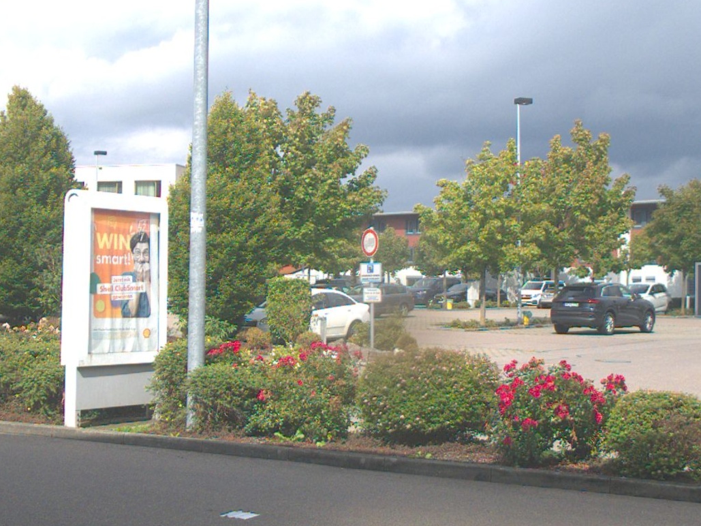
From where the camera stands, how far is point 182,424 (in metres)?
12.5

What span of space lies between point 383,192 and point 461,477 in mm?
23267

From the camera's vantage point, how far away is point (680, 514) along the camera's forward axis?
26.1ft

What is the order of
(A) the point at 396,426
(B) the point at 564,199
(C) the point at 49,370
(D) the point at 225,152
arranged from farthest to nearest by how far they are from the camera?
(B) the point at 564,199 → (D) the point at 225,152 → (C) the point at 49,370 → (A) the point at 396,426

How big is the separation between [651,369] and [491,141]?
17.8 meters

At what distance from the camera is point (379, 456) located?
9.87 m

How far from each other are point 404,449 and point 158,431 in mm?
2908

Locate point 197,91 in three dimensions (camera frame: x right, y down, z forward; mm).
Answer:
(-1704, -1827, 12229)

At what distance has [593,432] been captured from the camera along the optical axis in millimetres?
9663

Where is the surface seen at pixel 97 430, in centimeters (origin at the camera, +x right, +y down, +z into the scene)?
(-267, 169, 1142)

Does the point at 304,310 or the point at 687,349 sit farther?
the point at 687,349

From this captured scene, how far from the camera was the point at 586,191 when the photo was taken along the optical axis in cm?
4224

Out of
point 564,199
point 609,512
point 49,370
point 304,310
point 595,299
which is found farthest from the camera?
point 564,199

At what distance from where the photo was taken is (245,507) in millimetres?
7992

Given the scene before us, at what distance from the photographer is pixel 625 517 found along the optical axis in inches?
308

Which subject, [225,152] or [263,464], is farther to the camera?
[225,152]

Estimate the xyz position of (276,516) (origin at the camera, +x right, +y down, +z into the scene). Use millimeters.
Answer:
(-523, 1703, 7729)

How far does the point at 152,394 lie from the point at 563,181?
31.7 metres

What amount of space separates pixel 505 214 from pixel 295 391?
101ft

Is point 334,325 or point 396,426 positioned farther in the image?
point 334,325

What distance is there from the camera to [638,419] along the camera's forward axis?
9112 mm

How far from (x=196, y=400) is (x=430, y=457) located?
9.45ft

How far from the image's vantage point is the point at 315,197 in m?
29.7
